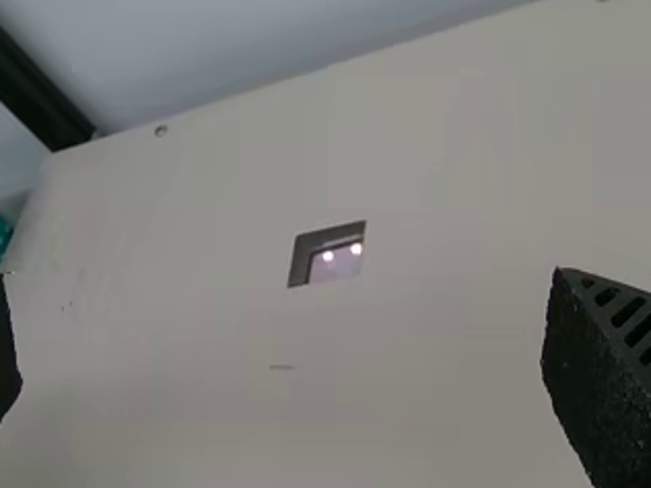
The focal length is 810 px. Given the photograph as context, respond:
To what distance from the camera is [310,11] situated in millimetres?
777

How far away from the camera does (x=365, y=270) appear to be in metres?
0.591

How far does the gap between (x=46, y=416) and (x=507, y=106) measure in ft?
1.464

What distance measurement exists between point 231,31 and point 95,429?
40.5cm

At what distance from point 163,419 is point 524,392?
0.892ft

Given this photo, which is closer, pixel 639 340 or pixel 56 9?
pixel 639 340

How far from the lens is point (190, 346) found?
62.8 centimetres

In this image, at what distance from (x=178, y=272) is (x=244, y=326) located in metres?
0.104

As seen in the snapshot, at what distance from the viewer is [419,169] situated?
0.626 m

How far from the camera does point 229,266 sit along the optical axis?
663 mm

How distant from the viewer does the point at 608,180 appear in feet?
1.760

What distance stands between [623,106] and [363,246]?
20.7 cm

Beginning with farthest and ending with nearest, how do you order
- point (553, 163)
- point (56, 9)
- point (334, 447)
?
point (56, 9), point (553, 163), point (334, 447)

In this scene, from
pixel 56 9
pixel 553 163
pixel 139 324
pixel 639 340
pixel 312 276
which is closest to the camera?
pixel 639 340

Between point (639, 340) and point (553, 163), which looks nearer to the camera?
point (639, 340)

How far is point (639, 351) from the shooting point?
0.314ft

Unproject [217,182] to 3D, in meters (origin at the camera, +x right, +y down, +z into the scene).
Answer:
(-0.097, -0.055, 0.737)

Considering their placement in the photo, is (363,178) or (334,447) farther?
(363,178)

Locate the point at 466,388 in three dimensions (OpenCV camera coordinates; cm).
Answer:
(8.7, 8.9, 49.4)

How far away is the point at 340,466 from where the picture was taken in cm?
50.2

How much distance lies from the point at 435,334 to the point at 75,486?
297 mm

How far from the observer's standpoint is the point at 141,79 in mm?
870

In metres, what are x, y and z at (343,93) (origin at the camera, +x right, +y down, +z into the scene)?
(0.016, -0.132, 0.729)
